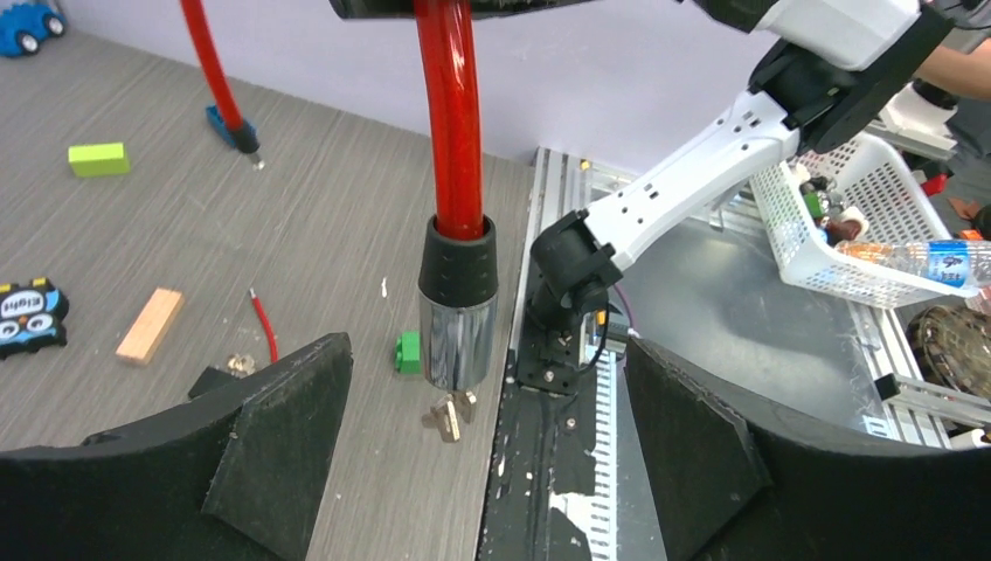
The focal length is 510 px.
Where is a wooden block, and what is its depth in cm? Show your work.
Location: (143, 339)
Endpoints: (129, 361), (171, 289)
Span in the image = sqrt((171 - 129)^2 + (361 - 289)^2) = 83 px
Real span ≈ 7.7 cm
Depth = focal length * real span / span in the image = 510 * 7.7 / 83 = 47.3 cm
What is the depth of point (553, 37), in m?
0.650
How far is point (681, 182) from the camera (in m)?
0.453
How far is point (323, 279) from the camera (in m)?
0.563
